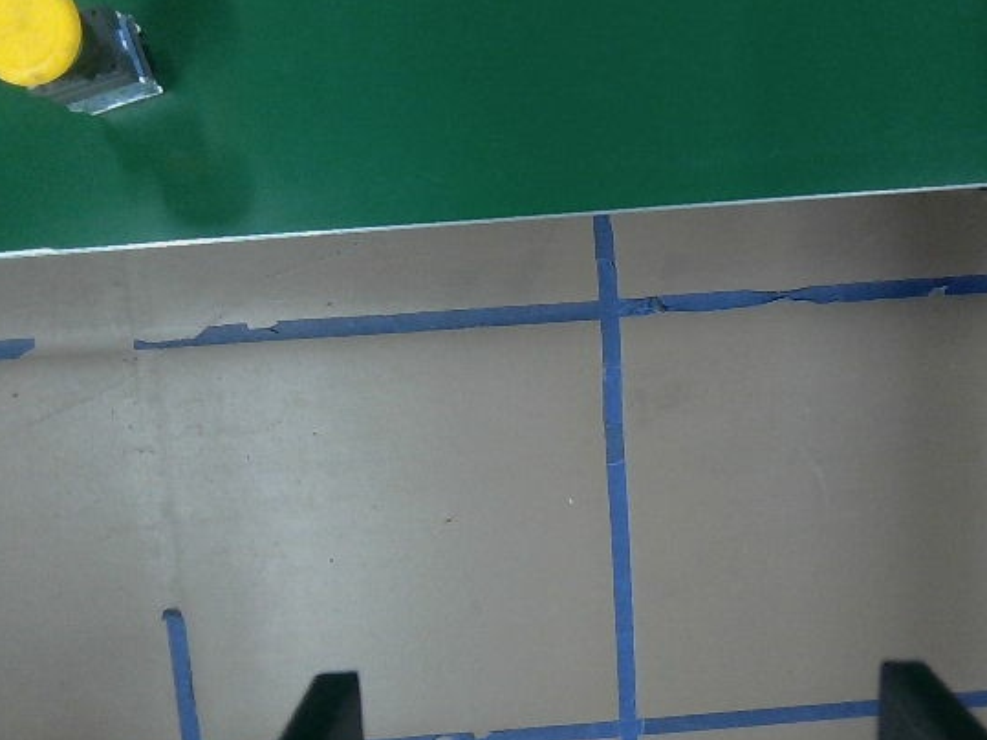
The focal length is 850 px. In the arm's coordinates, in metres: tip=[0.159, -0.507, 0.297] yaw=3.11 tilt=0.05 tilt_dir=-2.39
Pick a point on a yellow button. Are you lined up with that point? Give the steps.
Yellow button: pixel (24, 30)
Going straight down, the gripper lands at: (553, 443)
Offset right in the picture ≈ -0.187 m
Offset up in the picture ≈ 0.175 m
Picture right, in the arm's axes = (cos(yaw), sin(yaw)) = (cos(3.11), sin(3.11)) = (-1.000, 0.032)
Picture up, in the arm's axes = (-sin(yaw), cos(yaw)) = (-0.032, -1.000)
Move = offset right × picture right + offset up × picture up = -0.187 × (-1.000, 0.032) + 0.175 × (-0.032, -1.000) = (0.181, -0.181) m
Goal = tip + move = (0.159, -0.507) + (0.181, -0.181) = (0.340, -0.688) m
Length of the move = √(0.181² + (-0.181)²) = 0.256 m
Lined up (within 0.02 m)? 0.256 ≥ 0.02, so no
